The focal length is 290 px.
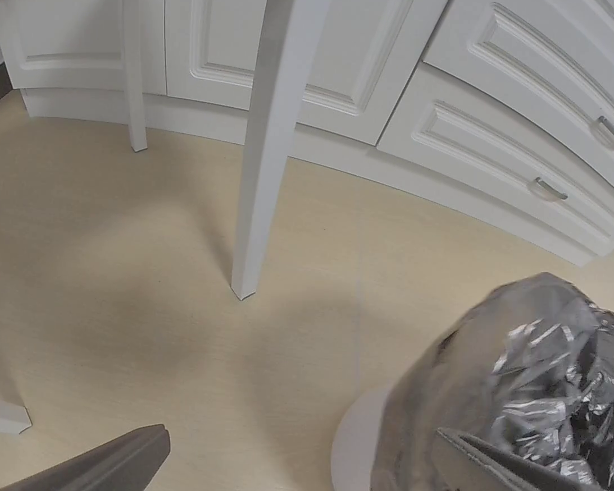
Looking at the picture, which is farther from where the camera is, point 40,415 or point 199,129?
point 199,129

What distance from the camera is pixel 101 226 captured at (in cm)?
39.2

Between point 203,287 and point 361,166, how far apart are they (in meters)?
0.400

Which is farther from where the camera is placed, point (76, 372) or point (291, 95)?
point (76, 372)

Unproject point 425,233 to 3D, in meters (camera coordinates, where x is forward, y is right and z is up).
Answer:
(0.570, 0.239, 0.029)

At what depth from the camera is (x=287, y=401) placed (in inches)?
12.39

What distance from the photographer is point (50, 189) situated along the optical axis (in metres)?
0.407

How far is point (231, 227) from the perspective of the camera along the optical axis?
452 mm

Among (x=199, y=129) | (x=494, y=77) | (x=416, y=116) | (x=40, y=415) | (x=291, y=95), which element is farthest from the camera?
(x=199, y=129)

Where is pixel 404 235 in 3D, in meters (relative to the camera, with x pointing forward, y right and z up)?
(0.546, 0.185, 0.021)

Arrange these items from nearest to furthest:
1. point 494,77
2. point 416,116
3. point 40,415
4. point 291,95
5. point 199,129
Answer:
point 291,95
point 40,415
point 494,77
point 416,116
point 199,129

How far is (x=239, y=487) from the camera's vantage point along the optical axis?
24.1 cm

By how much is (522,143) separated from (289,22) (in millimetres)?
547

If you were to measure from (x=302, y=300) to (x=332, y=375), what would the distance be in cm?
11.3

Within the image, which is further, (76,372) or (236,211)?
(236,211)

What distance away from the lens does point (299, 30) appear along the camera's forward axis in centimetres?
14.5

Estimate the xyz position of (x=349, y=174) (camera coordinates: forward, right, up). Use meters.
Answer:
(0.617, 0.089, 0.151)

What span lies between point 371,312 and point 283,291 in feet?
0.441

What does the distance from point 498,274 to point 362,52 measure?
50.8 centimetres

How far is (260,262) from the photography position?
33.3 cm

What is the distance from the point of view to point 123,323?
0.316 m

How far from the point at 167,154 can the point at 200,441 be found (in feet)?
1.616

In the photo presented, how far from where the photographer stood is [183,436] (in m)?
0.260
